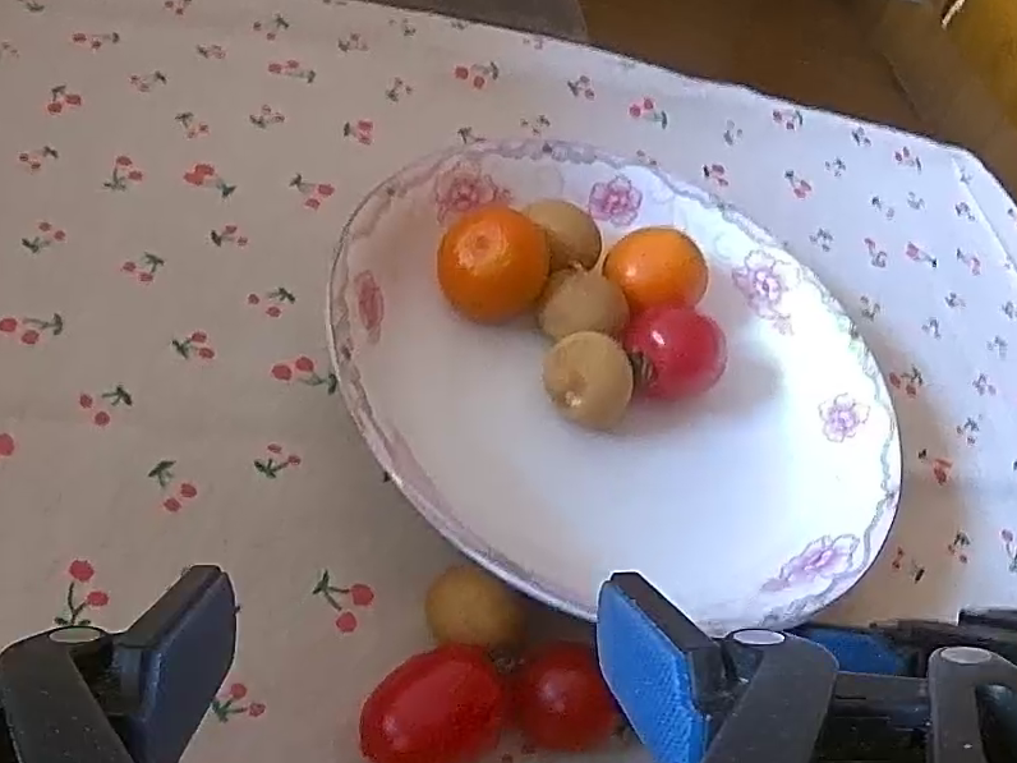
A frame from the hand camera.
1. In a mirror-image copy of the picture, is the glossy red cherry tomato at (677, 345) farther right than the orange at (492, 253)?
no
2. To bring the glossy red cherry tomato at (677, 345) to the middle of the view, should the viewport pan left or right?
right
